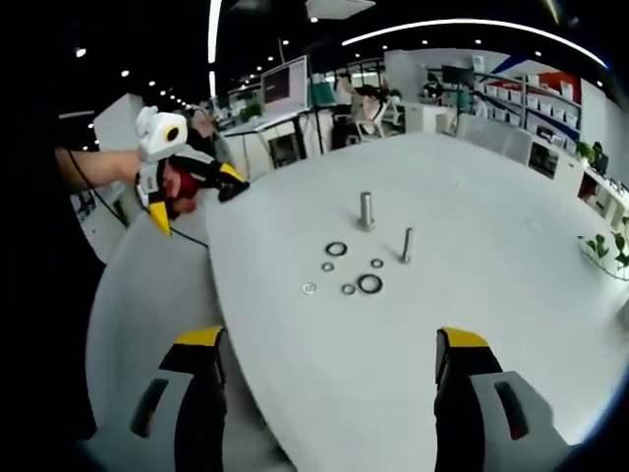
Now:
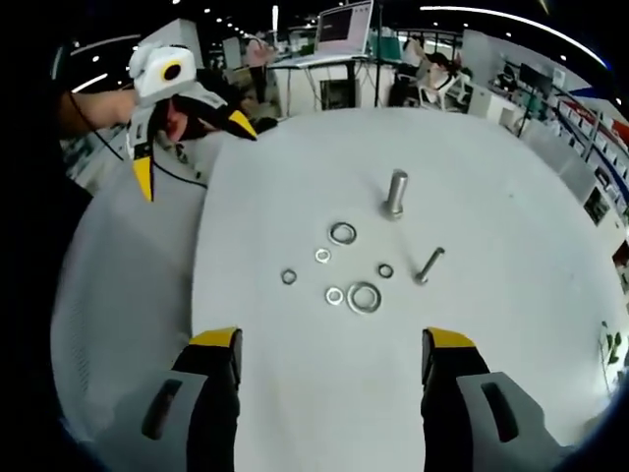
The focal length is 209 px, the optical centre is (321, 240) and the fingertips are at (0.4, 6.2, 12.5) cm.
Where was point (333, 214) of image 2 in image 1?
[323, 240]
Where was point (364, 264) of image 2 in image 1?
[360, 263]
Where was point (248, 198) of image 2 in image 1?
[249, 244]
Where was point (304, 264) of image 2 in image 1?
[315, 276]
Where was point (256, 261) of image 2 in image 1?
[276, 285]
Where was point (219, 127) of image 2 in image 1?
[211, 181]
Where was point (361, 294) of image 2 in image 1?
[366, 282]
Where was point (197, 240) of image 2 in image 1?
[215, 284]
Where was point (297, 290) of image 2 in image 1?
[317, 295]
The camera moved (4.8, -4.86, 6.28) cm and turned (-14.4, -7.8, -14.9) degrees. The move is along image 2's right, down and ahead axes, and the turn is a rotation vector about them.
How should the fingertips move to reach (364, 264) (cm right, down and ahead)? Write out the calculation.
Match in image 1: (360, 263)
Lens distortion: small
With the camera's turn undone = (360, 263) rotated by (14.4, 7.8, 14.9) degrees = (389, 224)
Disparity in y = 224 − 264 = -40 px
Pixels from centre = 224 − 240 = -16 px
Depth = (focal length × move down − pixels from centre × move ahead) / disparity = (209 × (-4.86) − (-16) × 6.28) / (-40) = (-1015.74 − (-100.48)) / (-40) = -915.26 / (-40) = 22.9 cm
Right of the camera = (x − centre x) × depth / focal length = (364 − 321) × 22.9 / 209 = 4.7 cm
Down from the camera = (y − centre y) × depth / focal length = (264 − 240) × 22.9 / 209 = 2.6 cm
From the fingertips = (right, down, depth) − fingertips = (4.7, 2.6, 22.9) − (0.4, 6.2, 12.5) = (4.3, -3.6, 10.4) cm
If I closed now, would that point be between the fingertips? no
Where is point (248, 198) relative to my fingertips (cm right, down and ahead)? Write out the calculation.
Match in image 1: (249, 244)
Lens distortion: small
With the camera's turn undone = (249, 244) rotated by (14.4, 7.8, 14.9) degrees = (286, 177)
Disparity in x = 286 − 248 = 38 px
Pixels from centre = 286 − 321 = -35 px
Depth = (focal length × move right − pixels from centre × move ahead) / disparity = (209 × 4.8 − (-35) × 6.28) / 38 = (1003.2 − (-219.8)) / 38 = 1223 / 38 = 32.2 cm
Right of the camera ≈ -12.0 cm
Down from the camera ≈ -6.9 cm
From the fingertips = (right, down, depth) − fingertips = (-12.0, -6.9, 32.2) − (0.4, 6.2, 12.5) = (-12.4, -13.1, 19.7) cm
If I closed now, would that point be between the fingertips? no
